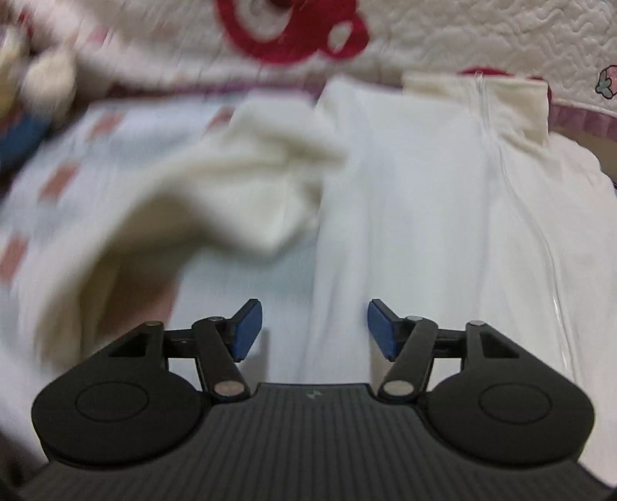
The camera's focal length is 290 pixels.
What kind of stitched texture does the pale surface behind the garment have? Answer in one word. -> Quilted
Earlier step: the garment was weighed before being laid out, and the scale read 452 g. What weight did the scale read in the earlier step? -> 452 g
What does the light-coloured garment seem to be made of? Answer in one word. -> Fabric
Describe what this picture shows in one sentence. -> A cream zip-up garment is spread out on a patterned cloth surface, with a black two-fingered gripper in the foreground.
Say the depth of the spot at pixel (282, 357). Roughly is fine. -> 7 in
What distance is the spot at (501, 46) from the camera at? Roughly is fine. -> 10 in
